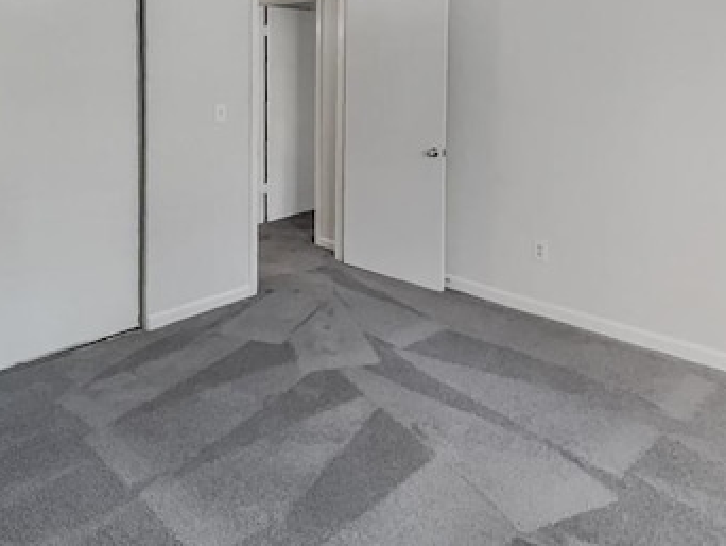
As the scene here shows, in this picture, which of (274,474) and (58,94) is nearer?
(274,474)

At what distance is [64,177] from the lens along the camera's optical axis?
326cm

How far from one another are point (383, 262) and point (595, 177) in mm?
1625

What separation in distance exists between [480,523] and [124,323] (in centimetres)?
229

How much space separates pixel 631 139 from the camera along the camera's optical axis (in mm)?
3492

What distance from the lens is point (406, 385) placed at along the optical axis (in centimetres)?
311

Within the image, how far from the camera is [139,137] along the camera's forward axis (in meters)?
3.54

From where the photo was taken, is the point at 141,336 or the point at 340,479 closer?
the point at 340,479

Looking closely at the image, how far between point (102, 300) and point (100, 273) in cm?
15

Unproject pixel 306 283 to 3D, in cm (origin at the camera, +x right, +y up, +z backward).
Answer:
(-39, -6, -460)

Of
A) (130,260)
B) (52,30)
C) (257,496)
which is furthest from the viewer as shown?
(130,260)

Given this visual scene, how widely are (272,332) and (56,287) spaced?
1128mm

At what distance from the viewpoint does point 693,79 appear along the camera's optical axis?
3.22 m

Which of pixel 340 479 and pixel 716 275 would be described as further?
pixel 716 275

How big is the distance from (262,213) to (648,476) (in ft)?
15.0

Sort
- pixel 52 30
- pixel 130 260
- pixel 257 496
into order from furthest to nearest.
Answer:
pixel 130 260, pixel 52 30, pixel 257 496

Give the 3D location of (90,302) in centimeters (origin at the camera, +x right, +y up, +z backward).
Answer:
(-141, -15, -349)

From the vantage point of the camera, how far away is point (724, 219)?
3.23m

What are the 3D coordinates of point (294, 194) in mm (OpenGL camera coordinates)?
(-691, 787, -6690)

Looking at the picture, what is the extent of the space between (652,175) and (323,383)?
1.92 metres

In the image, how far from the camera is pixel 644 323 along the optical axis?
3618 mm

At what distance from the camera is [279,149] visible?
6.42 metres

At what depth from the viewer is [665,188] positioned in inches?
134
